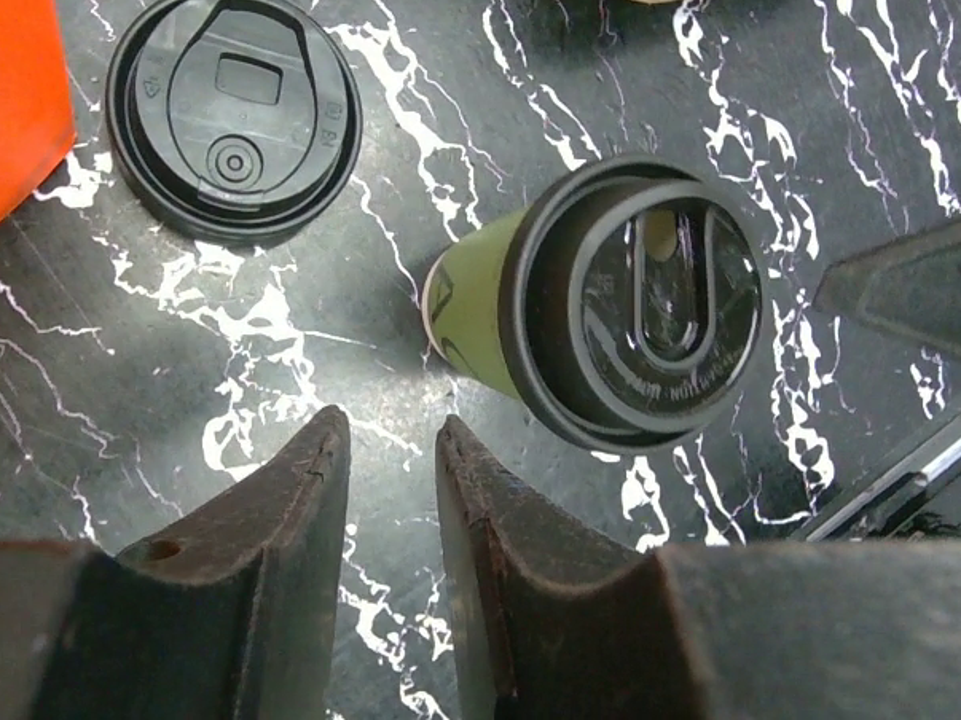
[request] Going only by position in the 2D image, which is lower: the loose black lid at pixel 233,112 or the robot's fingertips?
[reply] the robot's fingertips
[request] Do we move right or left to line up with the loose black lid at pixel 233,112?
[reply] left
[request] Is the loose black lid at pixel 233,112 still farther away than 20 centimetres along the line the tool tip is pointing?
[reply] no
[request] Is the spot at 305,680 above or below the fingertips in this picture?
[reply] below
